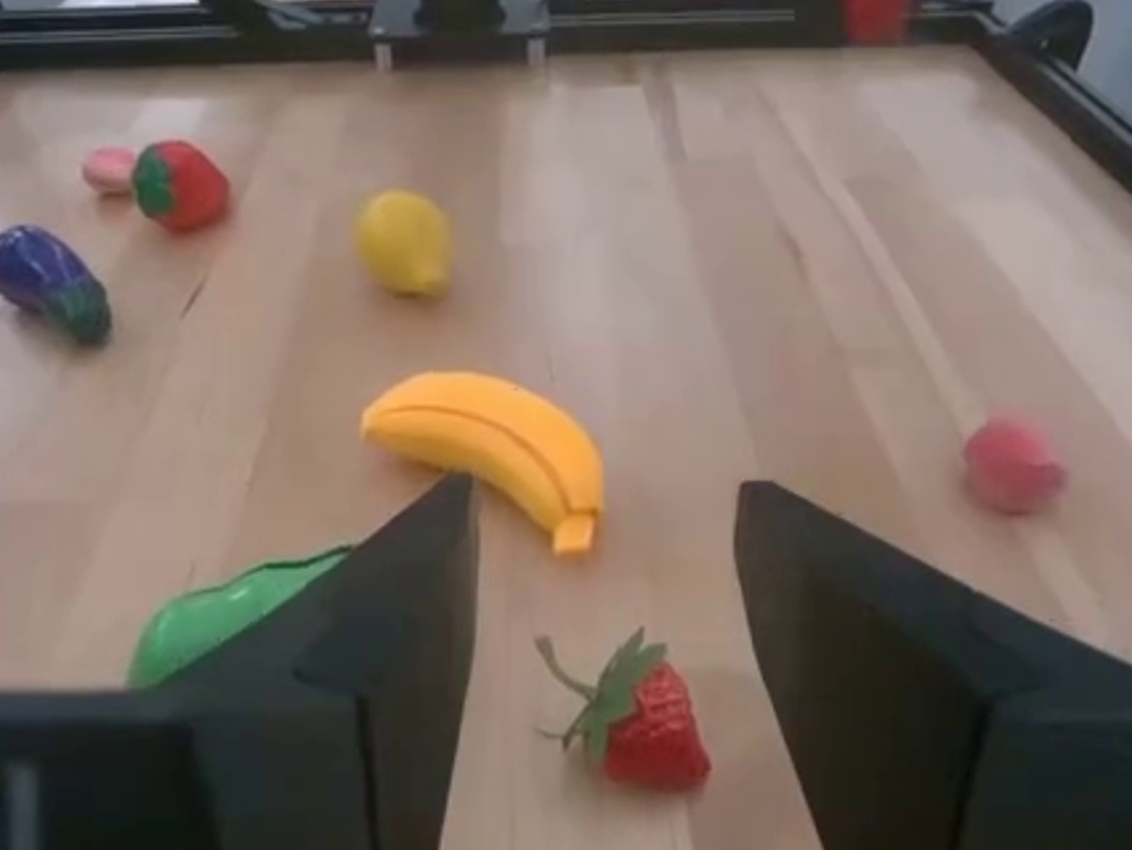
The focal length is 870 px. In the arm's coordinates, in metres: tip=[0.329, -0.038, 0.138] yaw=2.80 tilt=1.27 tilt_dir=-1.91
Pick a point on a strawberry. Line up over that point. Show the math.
Strawberry: pixel (639, 713)
Spot straight below the gripper: below the picture
Gap right in the picture ≈ 0.020 m
Gap up in the picture ≈ 0.048 m
Picture right, in the arm's axes = (cos(yaw), sin(yaw)) = (cos(2.80), sin(2.80)) = (-0.942, 0.335)
Picture up, in the arm's axes = (-sin(yaw), cos(yaw)) = (-0.335, -0.942)
Move = gap right × picture right + gap up × picture up = 0.020 × (-0.942, 0.335) + 0.048 × (-0.335, -0.942) = (-0.035, -0.039) m
Goal = tip + move = (0.329, -0.038) + (-0.035, -0.039) = (0.294, -0.077) m
Length of the move = √((-0.035)² + (-0.039)²) = 0.052 m
Lined up already (within 0.02 m)? 0.052 ≥ 0.02, so no
